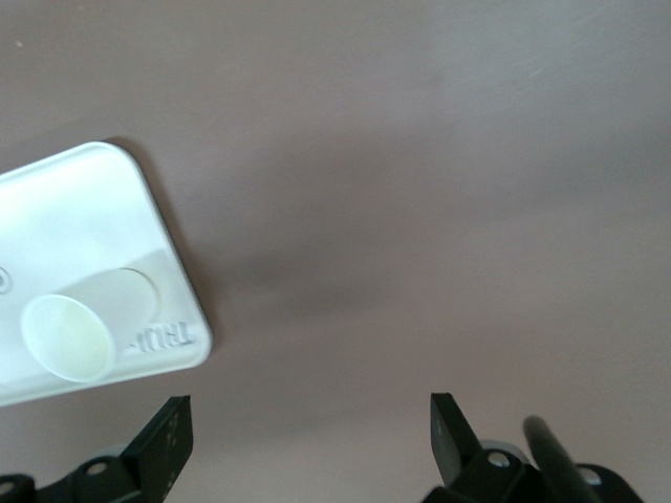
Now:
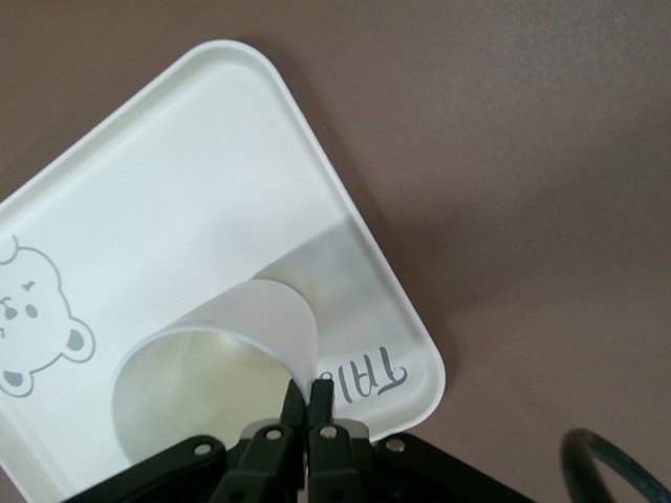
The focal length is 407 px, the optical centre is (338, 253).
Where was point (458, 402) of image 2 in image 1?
[222, 359]
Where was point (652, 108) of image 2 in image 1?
[326, 234]
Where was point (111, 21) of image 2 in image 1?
[43, 101]
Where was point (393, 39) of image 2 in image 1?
[204, 163]
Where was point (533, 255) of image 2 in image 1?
[265, 291]
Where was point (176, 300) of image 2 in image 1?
[67, 271]
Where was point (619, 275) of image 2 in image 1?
[305, 311]
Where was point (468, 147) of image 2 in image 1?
[237, 229]
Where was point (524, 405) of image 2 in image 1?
[255, 367]
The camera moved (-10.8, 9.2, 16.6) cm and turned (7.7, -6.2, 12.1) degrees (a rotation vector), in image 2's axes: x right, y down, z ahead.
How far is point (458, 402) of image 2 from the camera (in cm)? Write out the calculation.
In image 1: (222, 359)
Lens distortion: small
Without the rotation = (222, 359) rotated by (-7.7, 6.2, -12.1) degrees = (295, 435)
Shift in x = 295 - 458 = -163 px
Pixels from centre = 295 - 338 = -43 px
Depth = (focal length * move right - pixels from centre * move ahead) / shift = (407 * (-10.8) - (-43) * 16.6) / (-163) = (-4395.6 - (-713.8)) / (-163) = -3681.8 / (-163) = 22.6 cm
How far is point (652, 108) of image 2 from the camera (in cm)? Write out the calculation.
In image 1: (326, 234)
Lens distortion: small
Without the rotation = (326, 234) rotated by (-7.7, 6.2, -12.1) degrees = (372, 287)
Shift in x = 372 - 652 = -280 px
Pixels from centre = 372 - 338 = 34 px
Depth = (focal length * move right - pixels from centre * move ahead) / shift = (407 * (-10.8) - 34 * 16.6) / (-280) = (-4395.6 - 564.4) / (-280) = -4960 / (-280) = 17.7 cm
